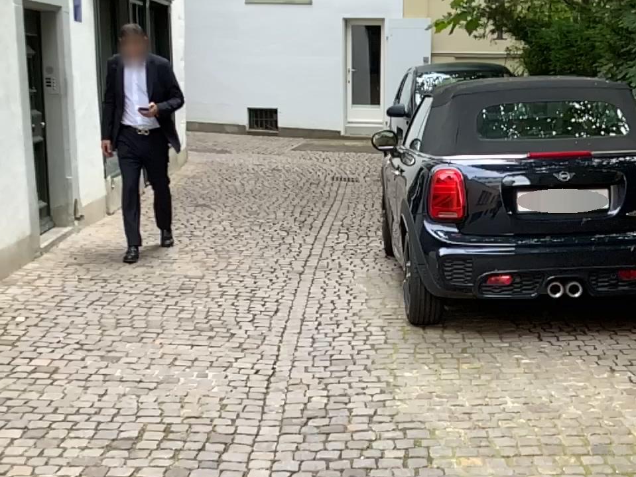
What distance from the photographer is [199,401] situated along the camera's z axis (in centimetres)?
490

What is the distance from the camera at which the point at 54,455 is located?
4.17 metres

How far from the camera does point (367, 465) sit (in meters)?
4.06

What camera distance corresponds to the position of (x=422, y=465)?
4046mm
